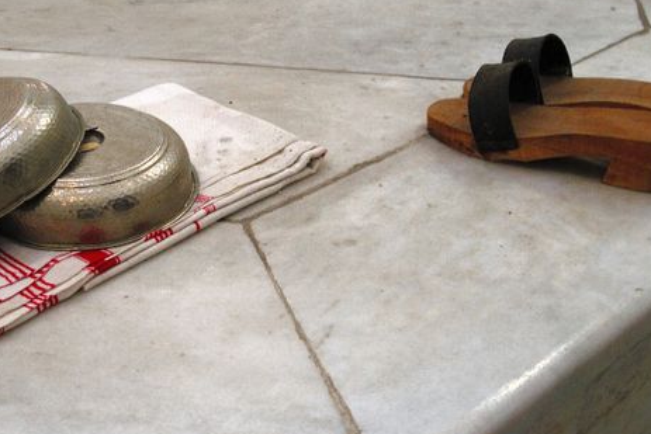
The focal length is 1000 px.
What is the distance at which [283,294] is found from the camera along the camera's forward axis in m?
1.17

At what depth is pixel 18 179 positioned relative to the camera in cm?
116

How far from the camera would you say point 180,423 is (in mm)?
973

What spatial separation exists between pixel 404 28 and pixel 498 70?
0.54 m

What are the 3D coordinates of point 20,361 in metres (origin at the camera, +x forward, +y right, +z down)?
(1.04, -0.32, 0.15)

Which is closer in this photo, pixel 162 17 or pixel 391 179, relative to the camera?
pixel 391 179

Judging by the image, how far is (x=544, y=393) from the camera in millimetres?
1056

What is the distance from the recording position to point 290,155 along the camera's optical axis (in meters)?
1.41

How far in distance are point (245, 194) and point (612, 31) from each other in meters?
0.93

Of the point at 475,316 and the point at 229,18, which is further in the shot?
the point at 229,18

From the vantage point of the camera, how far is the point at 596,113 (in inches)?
56.7

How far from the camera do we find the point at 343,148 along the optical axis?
4.92 feet

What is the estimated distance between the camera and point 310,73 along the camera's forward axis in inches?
68.2

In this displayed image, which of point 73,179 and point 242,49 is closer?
point 73,179

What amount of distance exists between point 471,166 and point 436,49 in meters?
0.46

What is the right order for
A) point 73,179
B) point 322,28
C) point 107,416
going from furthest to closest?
point 322,28 > point 73,179 > point 107,416

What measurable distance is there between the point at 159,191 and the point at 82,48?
0.67 metres

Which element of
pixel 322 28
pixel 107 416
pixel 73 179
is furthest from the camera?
pixel 322 28

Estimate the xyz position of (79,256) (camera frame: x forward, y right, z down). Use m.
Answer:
(1.18, -0.29, 0.05)

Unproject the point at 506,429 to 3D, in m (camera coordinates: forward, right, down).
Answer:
(1.02, 0.18, 0.21)

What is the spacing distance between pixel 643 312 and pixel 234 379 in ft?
1.58

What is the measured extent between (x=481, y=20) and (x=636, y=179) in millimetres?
686

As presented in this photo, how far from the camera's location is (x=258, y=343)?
109cm
